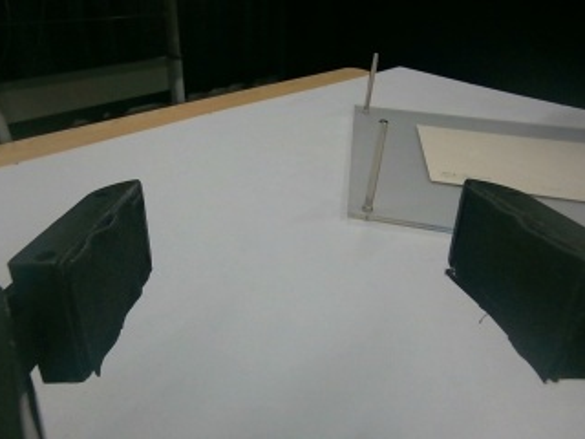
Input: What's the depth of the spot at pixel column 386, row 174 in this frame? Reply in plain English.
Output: The spot at pixel column 386, row 174 sits 35.2 cm from the camera.
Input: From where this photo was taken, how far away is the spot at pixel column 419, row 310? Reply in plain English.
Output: The estimated depth of the spot at pixel column 419, row 310 from the camera is 21.8 cm.
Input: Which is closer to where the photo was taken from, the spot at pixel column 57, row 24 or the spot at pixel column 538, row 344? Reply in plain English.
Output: Of the spot at pixel column 57, row 24 and the spot at pixel column 538, row 344, the camera is closer to the spot at pixel column 538, row 344.
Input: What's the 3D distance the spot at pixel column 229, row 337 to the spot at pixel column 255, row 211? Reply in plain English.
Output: distance from the spot at pixel column 229, row 337 to the spot at pixel column 255, row 211 is roughly 11.5 cm
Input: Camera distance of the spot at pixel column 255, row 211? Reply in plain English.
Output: The photo places the spot at pixel column 255, row 211 at a depth of 28.9 cm.
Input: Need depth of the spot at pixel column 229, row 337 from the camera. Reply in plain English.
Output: Measured from the camera, the spot at pixel column 229, row 337 is 19.3 cm away.
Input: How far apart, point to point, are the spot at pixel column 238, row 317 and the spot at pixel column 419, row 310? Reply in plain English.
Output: Measured in 3D, the distance from the spot at pixel column 238, row 317 to the spot at pixel column 419, row 310 is 9.8 cm.
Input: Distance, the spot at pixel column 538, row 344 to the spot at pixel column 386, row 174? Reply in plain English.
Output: Measured in 3D, the distance from the spot at pixel column 538, row 344 to the spot at pixel column 386, row 174 is 28.3 cm.
